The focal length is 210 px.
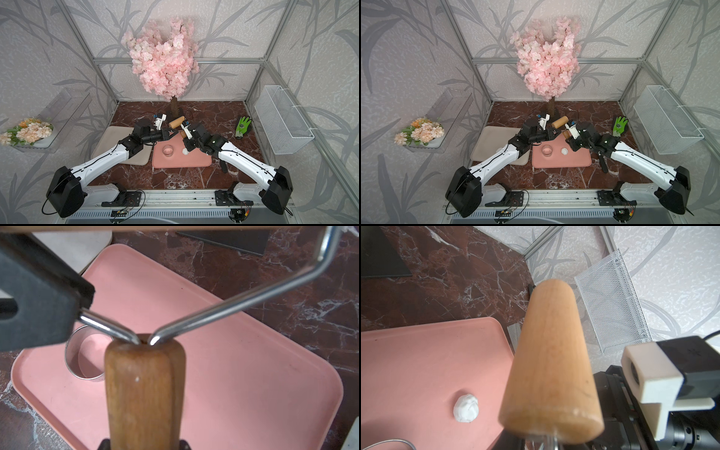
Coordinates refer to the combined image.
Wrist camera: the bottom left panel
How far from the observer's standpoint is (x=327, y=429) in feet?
0.914

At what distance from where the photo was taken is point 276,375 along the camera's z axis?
0.991ft

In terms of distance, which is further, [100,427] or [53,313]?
[100,427]

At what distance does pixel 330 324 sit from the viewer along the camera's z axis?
32.8cm

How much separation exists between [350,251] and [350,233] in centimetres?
3.1

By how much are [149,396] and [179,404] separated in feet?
0.042

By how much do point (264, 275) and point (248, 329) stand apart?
0.289 feet

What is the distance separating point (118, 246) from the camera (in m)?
0.331

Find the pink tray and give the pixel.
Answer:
(237, 383)

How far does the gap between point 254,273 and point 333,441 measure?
0.225 metres

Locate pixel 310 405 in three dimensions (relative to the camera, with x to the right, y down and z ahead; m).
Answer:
(0.158, 0.078, 0.296)

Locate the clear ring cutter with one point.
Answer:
[83,358]

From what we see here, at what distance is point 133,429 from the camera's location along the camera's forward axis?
68 mm

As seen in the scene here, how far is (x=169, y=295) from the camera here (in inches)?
12.72

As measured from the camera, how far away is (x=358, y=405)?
30.3 cm

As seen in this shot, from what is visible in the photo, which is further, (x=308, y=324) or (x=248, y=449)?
(x=308, y=324)

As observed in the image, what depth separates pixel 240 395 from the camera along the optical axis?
293 millimetres

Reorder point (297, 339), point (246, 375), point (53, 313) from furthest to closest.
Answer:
point (297, 339) > point (246, 375) > point (53, 313)

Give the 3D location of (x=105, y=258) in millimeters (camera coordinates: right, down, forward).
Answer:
(-127, -127, 331)
